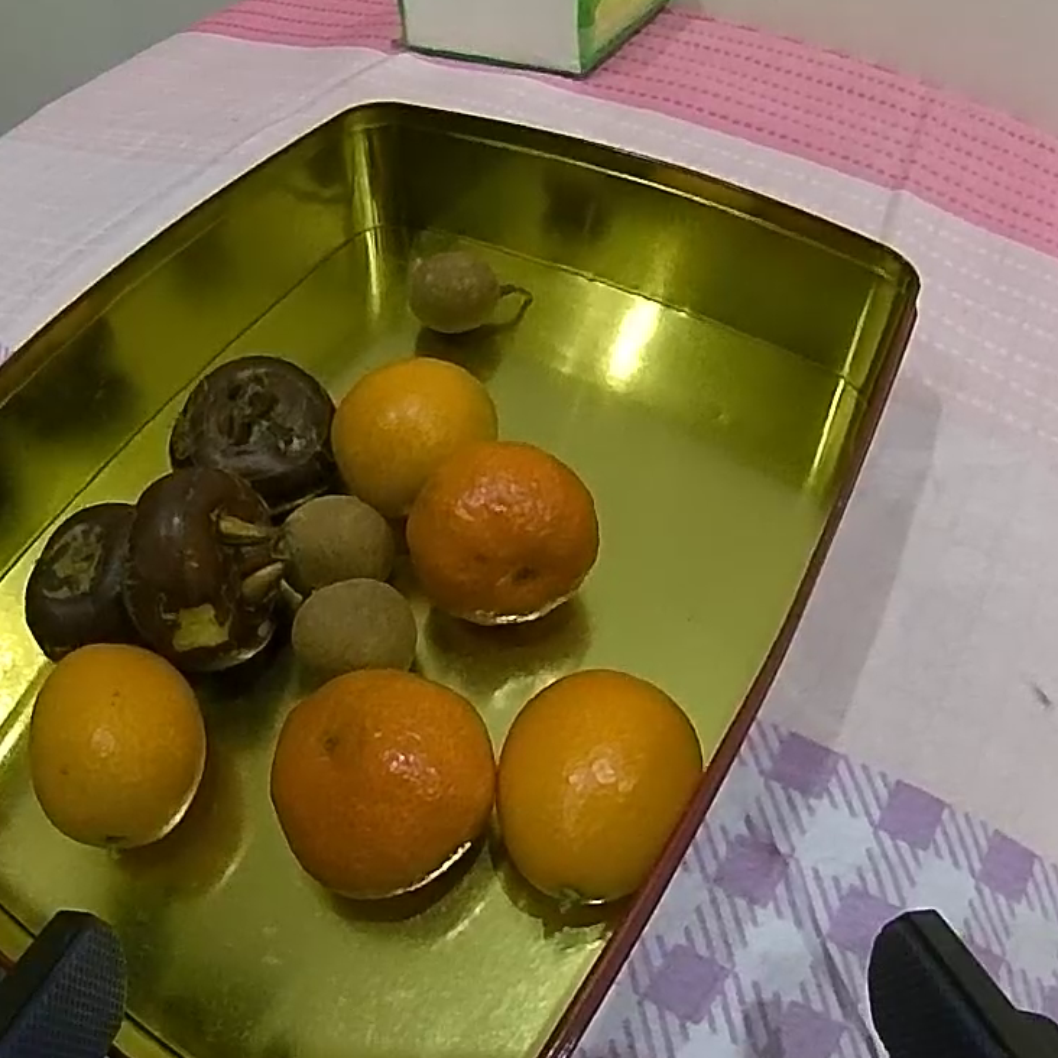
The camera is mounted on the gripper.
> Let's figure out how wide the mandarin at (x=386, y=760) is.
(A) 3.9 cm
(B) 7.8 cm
(A)
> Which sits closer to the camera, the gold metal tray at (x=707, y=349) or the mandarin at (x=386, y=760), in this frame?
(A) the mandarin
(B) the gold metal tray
(A)
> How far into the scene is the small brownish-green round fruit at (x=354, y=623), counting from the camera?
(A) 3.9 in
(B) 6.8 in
(B)
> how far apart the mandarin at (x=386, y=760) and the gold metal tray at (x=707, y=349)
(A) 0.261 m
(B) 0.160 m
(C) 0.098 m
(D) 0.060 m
(B)
